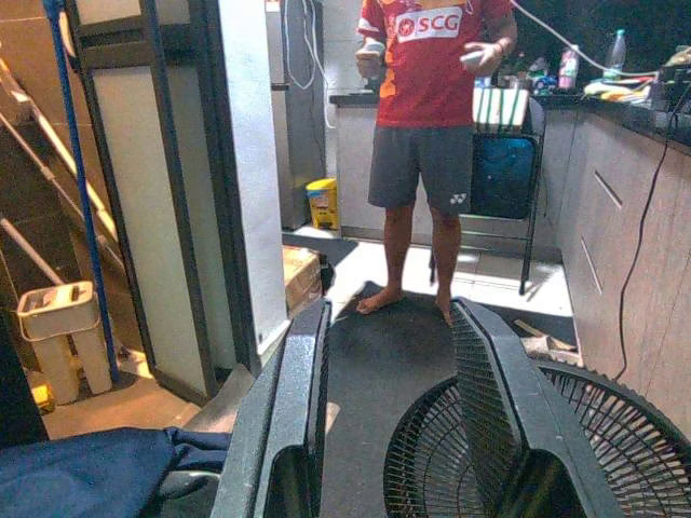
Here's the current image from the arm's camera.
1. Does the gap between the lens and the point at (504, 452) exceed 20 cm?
No.
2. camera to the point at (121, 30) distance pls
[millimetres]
Approx. 925 mm.
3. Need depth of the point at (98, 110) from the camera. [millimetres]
Approx. 1048 mm.
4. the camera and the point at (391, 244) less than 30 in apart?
No.
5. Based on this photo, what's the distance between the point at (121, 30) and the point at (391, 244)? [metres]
Approx. 1.002 m.
